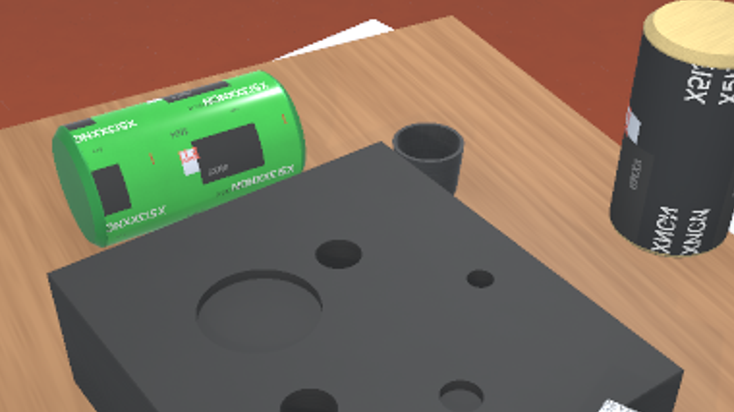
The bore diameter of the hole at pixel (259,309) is 5.2 centimetres.
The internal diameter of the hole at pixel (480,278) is 1.2 centimetres.
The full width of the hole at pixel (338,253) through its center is 2.1 centimetres.
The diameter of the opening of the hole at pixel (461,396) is 1.7 centimetres.
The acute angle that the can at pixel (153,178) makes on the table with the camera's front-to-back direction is 59 deg.
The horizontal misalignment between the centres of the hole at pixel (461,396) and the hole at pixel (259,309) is 9.5 centimetres.
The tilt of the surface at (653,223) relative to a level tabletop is 90 deg.
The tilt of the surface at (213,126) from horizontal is 37 deg.
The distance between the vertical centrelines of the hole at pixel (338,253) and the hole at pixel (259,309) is 4.9 centimetres.
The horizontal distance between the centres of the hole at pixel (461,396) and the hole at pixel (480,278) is 7.1 centimetres.
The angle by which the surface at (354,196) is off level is 0 deg.
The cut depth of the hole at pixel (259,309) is 0.5 centimetres.
